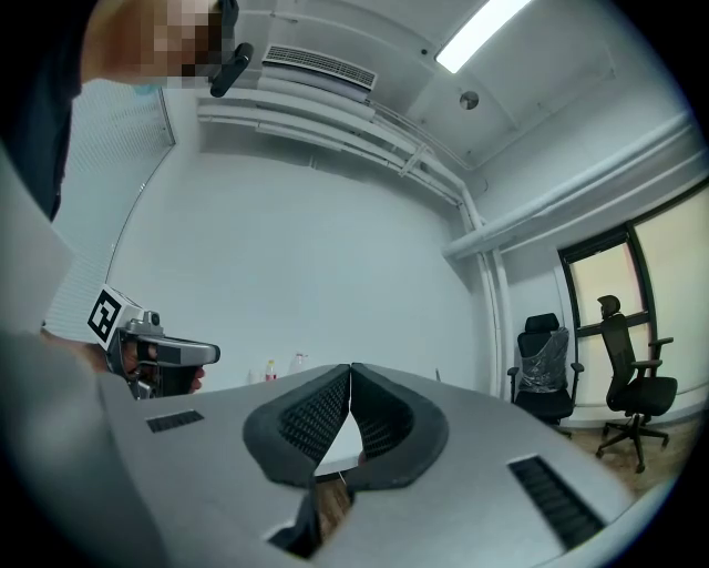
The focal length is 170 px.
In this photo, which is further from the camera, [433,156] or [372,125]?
[433,156]

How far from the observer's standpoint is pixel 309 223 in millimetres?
1299

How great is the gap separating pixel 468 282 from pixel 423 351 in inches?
49.41

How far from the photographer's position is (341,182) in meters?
1.568

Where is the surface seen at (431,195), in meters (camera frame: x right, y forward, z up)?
(1.171, 2.241, 1.274)

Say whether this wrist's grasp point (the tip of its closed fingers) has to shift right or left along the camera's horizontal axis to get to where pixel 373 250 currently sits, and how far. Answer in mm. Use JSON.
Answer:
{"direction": "right", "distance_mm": 188}

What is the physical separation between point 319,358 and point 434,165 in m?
2.150

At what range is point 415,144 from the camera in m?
1.370

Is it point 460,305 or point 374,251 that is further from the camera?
point 460,305

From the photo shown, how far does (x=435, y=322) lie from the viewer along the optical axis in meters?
1.579

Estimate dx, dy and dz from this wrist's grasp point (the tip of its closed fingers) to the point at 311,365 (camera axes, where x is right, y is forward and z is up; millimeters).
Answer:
(-271, 914, -511)

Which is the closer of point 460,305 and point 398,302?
point 398,302

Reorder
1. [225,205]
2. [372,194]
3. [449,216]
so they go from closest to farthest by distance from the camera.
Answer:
1. [225,205]
2. [372,194]
3. [449,216]

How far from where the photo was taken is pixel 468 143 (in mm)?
1626

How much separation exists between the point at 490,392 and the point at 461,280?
1.395 metres

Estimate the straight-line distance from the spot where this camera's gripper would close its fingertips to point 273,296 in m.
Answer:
1.075

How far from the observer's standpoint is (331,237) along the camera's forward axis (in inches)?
52.91

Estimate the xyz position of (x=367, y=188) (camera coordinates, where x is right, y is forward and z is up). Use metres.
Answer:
(0.147, 1.695, 1.009)

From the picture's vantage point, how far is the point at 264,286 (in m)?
1.034

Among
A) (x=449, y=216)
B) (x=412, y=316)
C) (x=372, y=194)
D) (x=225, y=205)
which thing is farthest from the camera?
(x=449, y=216)

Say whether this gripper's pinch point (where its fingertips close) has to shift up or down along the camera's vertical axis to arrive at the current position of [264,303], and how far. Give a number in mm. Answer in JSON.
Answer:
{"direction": "down", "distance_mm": 97}

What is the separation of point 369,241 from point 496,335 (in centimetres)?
170.9

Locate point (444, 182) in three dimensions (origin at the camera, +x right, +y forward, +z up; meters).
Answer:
(1.161, 1.808, 1.248)

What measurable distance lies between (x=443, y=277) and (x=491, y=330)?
2.653 feet

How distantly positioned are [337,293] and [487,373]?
208.4 cm

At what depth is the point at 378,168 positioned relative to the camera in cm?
189.7

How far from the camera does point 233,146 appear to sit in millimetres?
1174
